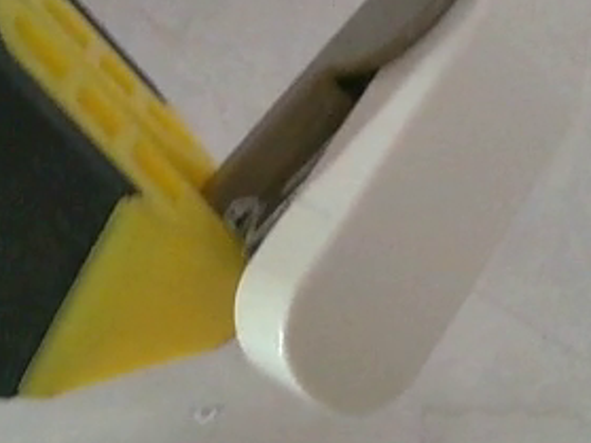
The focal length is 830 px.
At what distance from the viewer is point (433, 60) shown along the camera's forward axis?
11.2 centimetres

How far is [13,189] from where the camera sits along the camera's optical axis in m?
0.104

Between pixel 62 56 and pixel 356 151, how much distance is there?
0.044 meters

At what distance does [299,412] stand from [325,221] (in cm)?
18.1

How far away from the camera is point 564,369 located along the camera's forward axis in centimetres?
27.2

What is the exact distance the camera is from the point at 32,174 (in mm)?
104

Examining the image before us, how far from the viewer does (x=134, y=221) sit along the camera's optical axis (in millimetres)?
108

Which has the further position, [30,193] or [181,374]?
[181,374]

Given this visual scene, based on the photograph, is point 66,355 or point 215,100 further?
point 215,100

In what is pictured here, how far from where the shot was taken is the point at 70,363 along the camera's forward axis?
0.379 ft

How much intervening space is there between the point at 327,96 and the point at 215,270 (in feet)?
0.104

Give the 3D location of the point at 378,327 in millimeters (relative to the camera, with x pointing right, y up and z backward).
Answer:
(11, -14, -112)

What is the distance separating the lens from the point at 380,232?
10.9 centimetres

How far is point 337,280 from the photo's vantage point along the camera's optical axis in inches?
4.19

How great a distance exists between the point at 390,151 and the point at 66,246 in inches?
1.72

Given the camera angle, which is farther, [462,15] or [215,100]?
[215,100]

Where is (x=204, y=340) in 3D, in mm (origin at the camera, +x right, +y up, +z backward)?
(-15, -19, -134)

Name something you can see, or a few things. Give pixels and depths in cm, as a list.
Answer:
- stapler (388, 187): 10.8 cm
